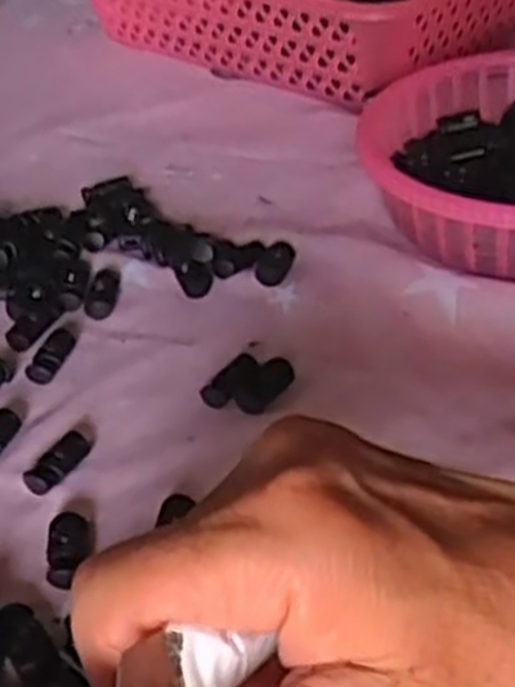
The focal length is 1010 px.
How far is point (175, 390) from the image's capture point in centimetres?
41.8

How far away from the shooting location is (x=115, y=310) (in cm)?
46.5

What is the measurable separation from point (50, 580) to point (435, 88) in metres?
0.33

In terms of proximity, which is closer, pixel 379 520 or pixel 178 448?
pixel 379 520

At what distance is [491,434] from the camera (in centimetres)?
38.8

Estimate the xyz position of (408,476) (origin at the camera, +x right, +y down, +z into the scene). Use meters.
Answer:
(0.034, 0.030, 0.225)

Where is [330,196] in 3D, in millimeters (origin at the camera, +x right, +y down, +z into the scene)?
(38, -76, 526)

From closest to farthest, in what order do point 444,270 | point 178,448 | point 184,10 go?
point 178,448
point 444,270
point 184,10

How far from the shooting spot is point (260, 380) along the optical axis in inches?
16.12

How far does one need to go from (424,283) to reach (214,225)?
120mm

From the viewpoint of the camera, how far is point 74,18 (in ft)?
2.47

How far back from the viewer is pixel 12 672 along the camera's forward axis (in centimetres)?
31.2

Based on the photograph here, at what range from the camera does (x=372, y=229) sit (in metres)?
0.50

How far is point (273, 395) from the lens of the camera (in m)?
0.41

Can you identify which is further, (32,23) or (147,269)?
(32,23)

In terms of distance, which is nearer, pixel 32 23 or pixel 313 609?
pixel 313 609

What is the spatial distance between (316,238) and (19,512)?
201mm

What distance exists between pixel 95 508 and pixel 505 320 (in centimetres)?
19.1

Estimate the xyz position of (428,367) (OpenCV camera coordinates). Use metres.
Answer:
(0.071, 0.010, 0.418)

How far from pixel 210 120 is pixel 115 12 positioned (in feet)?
0.42

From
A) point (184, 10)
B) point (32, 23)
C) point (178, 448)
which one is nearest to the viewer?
point (178, 448)

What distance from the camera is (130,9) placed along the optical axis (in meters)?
0.67

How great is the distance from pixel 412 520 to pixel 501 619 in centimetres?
2.7
